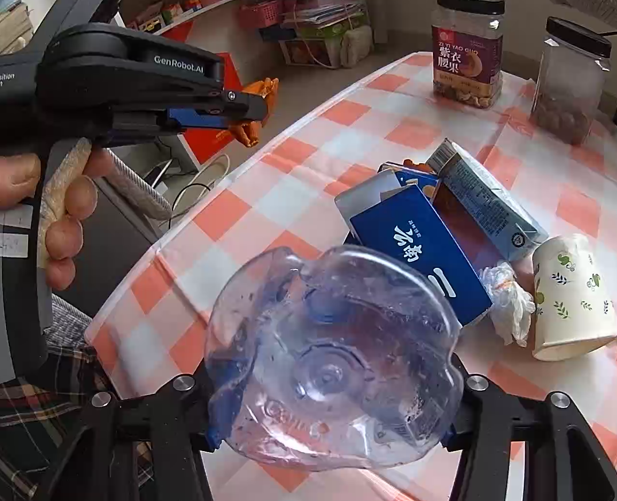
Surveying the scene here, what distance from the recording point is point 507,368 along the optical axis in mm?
172

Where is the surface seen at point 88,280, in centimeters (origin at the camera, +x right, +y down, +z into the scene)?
(-30.3, 4.0, 32.8)

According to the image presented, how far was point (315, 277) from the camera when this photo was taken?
90 mm

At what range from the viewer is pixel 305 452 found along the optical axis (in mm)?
69

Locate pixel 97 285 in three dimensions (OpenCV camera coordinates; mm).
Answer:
(-295, 47, 339)

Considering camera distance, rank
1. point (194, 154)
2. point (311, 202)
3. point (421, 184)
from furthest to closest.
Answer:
point (194, 154)
point (311, 202)
point (421, 184)

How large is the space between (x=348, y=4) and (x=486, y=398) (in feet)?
4.482

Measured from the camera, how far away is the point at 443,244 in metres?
0.176

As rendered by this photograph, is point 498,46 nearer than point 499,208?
No

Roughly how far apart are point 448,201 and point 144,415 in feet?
0.898

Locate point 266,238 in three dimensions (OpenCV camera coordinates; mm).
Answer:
(-42, -12, 300)

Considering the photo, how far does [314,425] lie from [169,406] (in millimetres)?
42

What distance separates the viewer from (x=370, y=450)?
0.224 ft

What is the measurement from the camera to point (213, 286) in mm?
283

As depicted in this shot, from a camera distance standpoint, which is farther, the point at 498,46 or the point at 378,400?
the point at 498,46

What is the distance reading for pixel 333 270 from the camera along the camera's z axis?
0.091 metres

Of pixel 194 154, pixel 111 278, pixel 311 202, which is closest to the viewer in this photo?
pixel 311 202

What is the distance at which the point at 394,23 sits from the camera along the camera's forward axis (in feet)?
3.454

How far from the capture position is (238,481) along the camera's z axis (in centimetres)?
17.4

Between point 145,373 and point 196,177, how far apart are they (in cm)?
75.7

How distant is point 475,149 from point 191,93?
31.2 cm

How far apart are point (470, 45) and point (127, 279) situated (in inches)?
20.64

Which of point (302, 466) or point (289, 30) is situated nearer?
point (302, 466)
